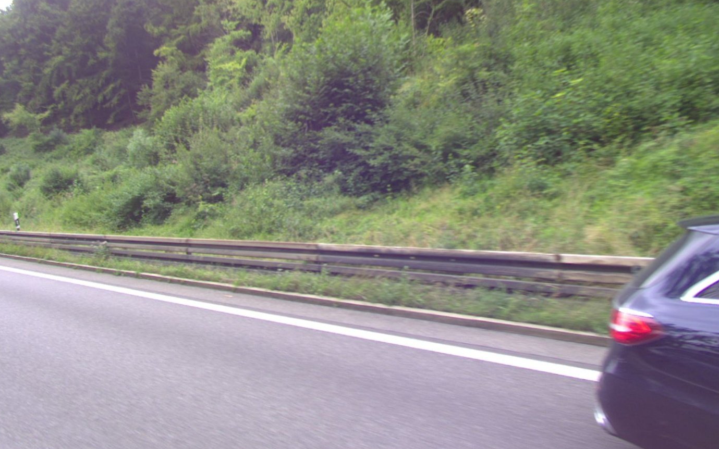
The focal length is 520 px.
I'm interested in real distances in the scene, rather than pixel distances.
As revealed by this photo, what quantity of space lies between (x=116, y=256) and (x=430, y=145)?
858 cm

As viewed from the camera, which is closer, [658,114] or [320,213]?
[658,114]

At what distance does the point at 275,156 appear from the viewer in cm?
1628

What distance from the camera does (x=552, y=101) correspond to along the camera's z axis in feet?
34.4

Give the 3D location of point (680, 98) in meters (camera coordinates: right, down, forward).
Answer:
(5.44, -2.10, 9.10)

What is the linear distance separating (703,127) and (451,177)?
5.12m

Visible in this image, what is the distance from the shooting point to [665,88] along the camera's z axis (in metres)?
9.58

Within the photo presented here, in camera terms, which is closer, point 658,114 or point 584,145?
point 658,114

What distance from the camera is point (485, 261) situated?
7.04 meters

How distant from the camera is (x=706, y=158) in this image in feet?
26.4

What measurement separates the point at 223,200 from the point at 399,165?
7.09 meters

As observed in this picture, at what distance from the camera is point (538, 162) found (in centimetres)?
986

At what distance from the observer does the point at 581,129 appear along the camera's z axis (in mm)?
10441

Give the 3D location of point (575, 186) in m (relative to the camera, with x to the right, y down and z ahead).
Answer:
(3.73, -0.65, 9.20)

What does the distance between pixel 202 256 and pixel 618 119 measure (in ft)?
31.5

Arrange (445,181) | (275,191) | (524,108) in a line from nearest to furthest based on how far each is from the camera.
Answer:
1. (524,108)
2. (445,181)
3. (275,191)

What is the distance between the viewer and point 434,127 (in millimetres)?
13089

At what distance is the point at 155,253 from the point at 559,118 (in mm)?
9313

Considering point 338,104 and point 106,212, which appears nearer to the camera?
point 338,104

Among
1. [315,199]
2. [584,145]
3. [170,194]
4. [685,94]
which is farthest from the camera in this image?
[170,194]

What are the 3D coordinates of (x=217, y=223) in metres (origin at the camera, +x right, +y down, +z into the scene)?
(-3.94, -0.04, 14.24)

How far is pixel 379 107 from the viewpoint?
15011mm

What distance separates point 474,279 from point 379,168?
22.4 ft
